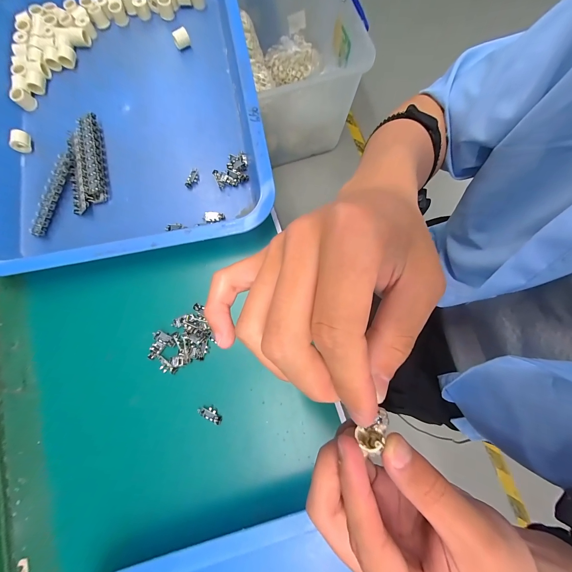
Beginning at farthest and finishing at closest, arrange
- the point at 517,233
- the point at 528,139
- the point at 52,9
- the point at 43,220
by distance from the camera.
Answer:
the point at 52,9, the point at 43,220, the point at 517,233, the point at 528,139

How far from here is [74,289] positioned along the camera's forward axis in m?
0.311

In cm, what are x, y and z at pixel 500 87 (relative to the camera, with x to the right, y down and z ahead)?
(18.4, -17.0, 22.1)

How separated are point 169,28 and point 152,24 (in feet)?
0.116

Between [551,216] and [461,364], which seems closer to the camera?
[551,216]

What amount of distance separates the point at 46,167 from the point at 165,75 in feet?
0.653

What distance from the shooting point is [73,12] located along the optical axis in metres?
0.367

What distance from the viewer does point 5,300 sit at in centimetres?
30.5

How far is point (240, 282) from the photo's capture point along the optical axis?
142 millimetres

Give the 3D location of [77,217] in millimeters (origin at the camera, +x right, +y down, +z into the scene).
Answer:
(-256, -84, 317)

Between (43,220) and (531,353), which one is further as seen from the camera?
(43,220)

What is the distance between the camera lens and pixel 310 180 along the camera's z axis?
3.685 ft

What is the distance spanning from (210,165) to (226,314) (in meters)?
0.261

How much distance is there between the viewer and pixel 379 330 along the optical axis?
11.7cm

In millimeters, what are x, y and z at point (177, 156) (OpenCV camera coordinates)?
(-140, -166, 331)

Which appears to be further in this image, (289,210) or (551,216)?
(289,210)

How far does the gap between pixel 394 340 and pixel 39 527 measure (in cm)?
39.1

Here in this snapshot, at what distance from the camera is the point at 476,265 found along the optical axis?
11.78 inches

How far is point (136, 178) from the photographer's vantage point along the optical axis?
327 millimetres

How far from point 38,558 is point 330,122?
4.162 ft

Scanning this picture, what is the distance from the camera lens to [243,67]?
0.328 meters

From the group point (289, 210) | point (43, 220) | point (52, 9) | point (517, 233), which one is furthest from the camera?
point (289, 210)

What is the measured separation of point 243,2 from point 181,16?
0.937m
